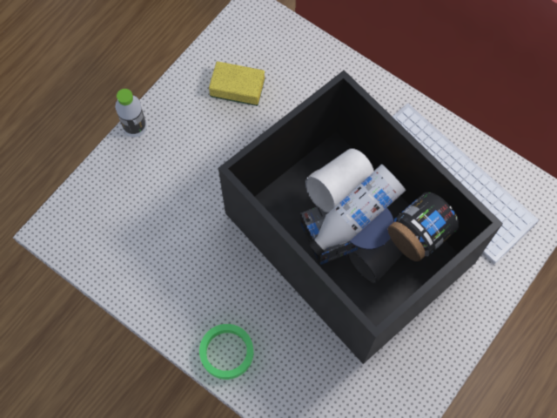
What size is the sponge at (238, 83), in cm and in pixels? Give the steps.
True span ≈ 10.7 cm
Endpoints: (211, 78), (261, 88)
Span in the image = √((261 − 211)² + (88 − 78)²) = 51 px
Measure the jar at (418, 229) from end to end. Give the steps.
True span ≈ 11.8 cm
Endpoints: (398, 248), (448, 204)
Span in the image = √((448 − 398)² + (248 − 204)²) = 67 px
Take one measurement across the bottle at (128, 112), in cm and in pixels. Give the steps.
True span ≈ 4.8 cm
Endpoints: (118, 116), (141, 109)
Span in the image = √((141 − 118)² + (116 − 109)²) = 24 px
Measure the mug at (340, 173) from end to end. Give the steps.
True span ≈ 12.4 cm
Endpoints: (312, 200), (362, 154)
Span in the image = √((362 − 312)² + (200 − 154)²) = 68 px
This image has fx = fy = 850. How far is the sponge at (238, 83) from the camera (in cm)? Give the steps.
Depth = focal length × true span ÷ span in the image = 850 × 10.7 ÷ 51 = 178.3 cm
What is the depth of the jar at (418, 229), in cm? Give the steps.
Depth = focal length × true span ÷ span in the image = 850 × 11.8 ÷ 67 = 149.7 cm
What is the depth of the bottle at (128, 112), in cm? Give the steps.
Depth = focal length × true span ÷ span in the image = 850 × 4.8 ÷ 24 = 170.0 cm
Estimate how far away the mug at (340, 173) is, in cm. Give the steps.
Depth = focal length × true span ÷ span in the image = 850 × 12.4 ÷ 68 = 155.0 cm
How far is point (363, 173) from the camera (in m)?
1.53
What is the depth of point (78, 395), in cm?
224.2
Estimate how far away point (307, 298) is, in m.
1.60
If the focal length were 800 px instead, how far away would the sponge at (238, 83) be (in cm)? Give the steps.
Depth = focal length × true span ÷ span in the image = 800 × 10.7 ÷ 51 = 167.8 cm
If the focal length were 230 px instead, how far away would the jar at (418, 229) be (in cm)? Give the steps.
Depth = focal length × true span ÷ span in the image = 230 × 11.8 ÷ 67 = 40.5 cm
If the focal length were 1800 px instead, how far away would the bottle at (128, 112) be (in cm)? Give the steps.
Depth = focal length × true span ÷ span in the image = 1800 × 4.8 ÷ 24 = 360.0 cm
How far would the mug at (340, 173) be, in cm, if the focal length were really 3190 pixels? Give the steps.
Depth = focal length × true span ÷ span in the image = 3190 × 12.4 ÷ 68 = 581.7 cm
